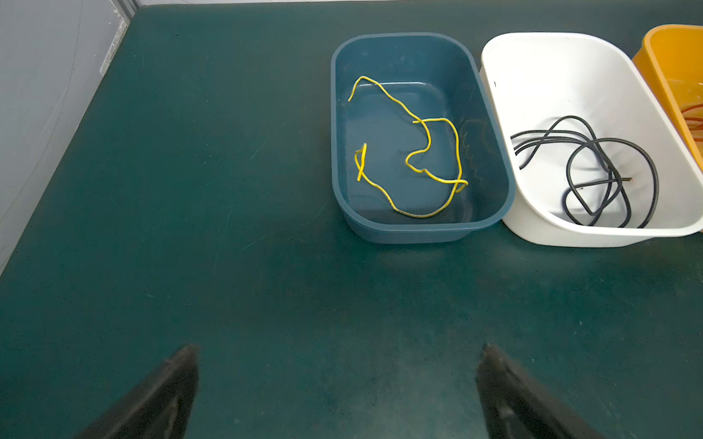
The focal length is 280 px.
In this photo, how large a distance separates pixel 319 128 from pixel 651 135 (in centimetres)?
35.5

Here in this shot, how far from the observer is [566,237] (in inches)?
10.69

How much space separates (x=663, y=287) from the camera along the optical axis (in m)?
0.29

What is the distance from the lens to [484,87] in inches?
12.64

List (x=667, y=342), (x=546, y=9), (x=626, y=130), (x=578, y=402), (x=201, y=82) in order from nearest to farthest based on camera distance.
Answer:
(x=578, y=402)
(x=667, y=342)
(x=626, y=130)
(x=201, y=82)
(x=546, y=9)

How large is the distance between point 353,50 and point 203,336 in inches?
13.41

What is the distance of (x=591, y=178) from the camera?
340 millimetres

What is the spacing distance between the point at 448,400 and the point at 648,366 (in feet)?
0.58

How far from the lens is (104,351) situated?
25.7 centimetres

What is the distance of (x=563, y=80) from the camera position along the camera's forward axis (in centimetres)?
38.1

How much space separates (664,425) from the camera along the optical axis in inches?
9.89

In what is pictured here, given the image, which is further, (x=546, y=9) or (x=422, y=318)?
(x=546, y=9)

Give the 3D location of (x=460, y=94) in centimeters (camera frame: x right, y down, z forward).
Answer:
(13.1, -14.4, 34.6)

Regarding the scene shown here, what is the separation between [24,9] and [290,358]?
512 millimetres

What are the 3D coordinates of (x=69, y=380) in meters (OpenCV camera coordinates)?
(-0.254, 0.135, 0.247)

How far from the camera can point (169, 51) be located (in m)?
0.42

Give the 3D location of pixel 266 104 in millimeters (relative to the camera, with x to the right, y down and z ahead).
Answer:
(-119, -151, 381)

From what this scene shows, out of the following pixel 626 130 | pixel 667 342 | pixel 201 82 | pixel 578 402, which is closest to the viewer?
pixel 578 402

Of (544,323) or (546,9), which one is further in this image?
(546,9)

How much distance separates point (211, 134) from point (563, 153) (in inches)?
17.39

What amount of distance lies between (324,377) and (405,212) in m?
0.17

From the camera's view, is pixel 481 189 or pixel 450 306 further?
pixel 481 189

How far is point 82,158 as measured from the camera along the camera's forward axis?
339mm
